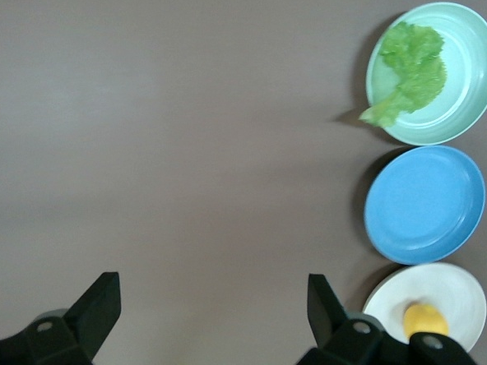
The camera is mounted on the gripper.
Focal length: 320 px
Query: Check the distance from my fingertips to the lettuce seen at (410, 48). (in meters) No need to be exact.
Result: 0.45 m
